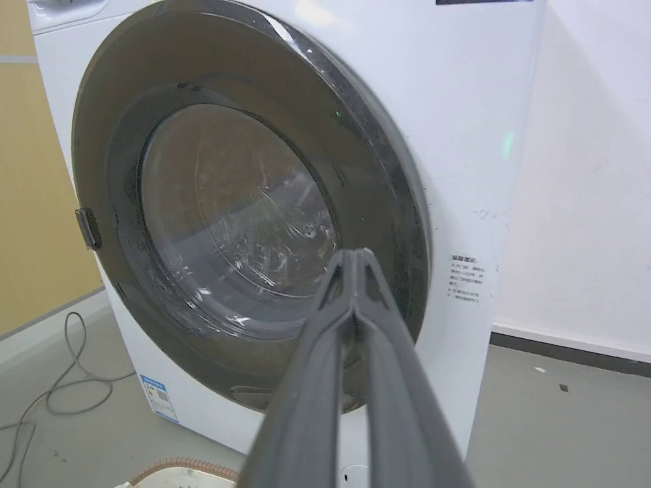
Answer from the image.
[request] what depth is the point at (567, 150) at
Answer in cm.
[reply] 62.5 centimetres
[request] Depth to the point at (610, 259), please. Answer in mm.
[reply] 665 millimetres
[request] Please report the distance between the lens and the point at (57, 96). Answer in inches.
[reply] 18.2 inches
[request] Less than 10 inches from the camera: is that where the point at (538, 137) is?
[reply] nope
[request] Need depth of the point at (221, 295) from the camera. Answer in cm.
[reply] 51.5 centimetres
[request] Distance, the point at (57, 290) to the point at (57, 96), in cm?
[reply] 78.3 centimetres
